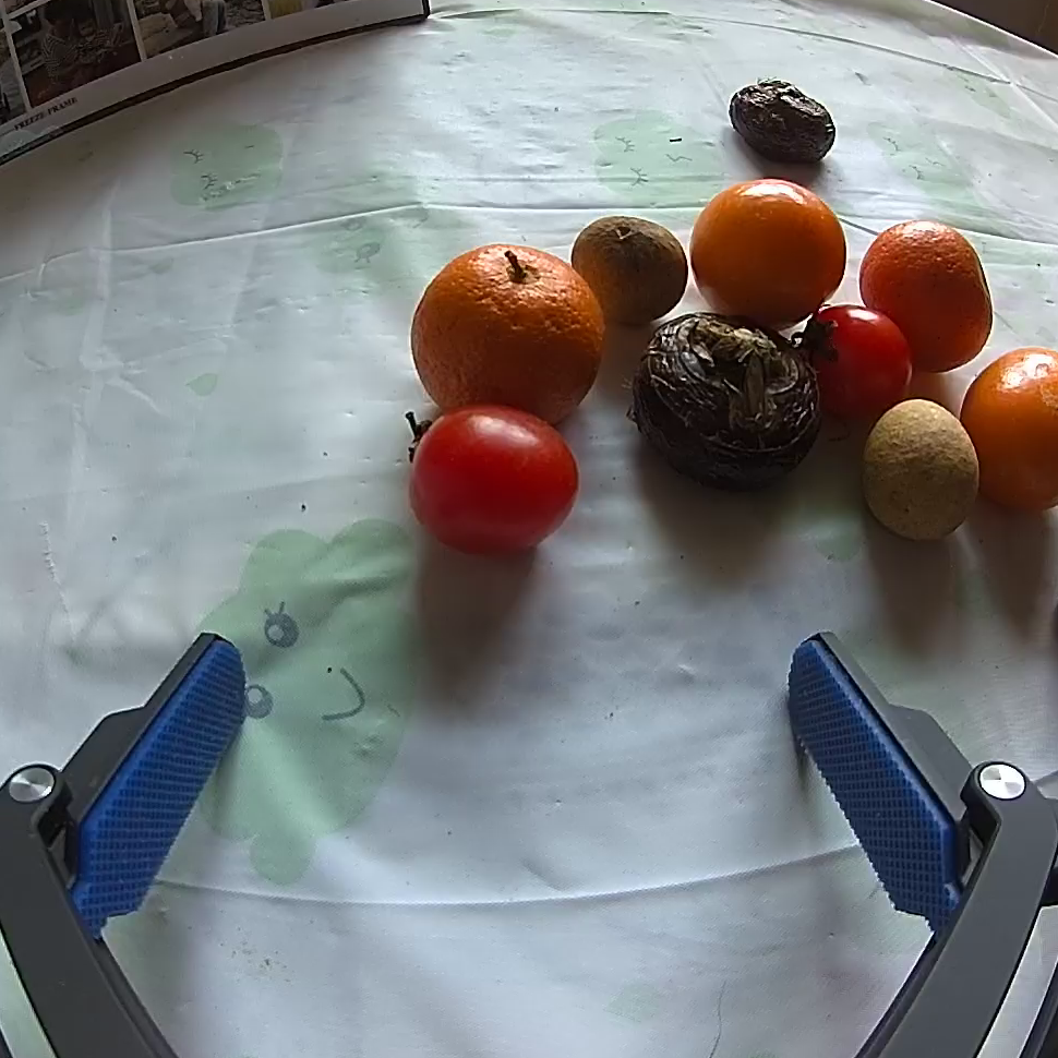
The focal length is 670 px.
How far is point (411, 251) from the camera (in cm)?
17.7
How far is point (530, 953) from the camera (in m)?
0.085
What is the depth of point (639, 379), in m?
0.133
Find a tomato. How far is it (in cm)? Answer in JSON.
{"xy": [492, 475], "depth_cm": 10.7}
